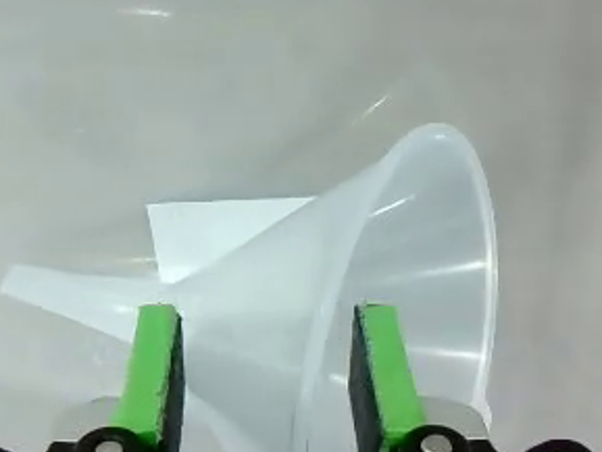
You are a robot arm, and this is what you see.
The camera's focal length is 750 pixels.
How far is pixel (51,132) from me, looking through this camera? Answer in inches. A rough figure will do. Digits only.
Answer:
8
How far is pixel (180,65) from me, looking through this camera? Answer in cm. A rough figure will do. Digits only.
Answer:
20
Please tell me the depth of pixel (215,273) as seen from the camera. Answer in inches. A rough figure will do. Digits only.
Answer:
9
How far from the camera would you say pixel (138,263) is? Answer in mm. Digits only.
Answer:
225
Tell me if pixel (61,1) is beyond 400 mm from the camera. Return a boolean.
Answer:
false
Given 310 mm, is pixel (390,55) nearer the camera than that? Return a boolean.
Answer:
true
